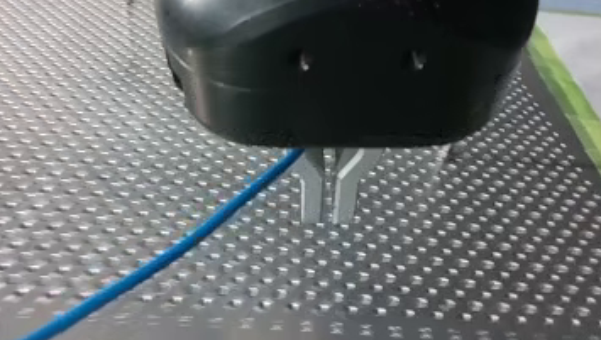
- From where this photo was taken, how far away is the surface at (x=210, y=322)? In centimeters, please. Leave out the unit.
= 33.1
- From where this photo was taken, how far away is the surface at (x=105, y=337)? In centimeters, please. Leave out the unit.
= 31.3
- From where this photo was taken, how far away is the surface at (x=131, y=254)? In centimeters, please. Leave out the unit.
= 36.7
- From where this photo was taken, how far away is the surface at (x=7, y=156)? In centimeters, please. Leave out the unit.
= 43.7
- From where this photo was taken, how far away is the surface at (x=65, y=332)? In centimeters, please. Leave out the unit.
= 31.3
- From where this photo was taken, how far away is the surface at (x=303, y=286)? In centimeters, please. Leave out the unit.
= 36.1
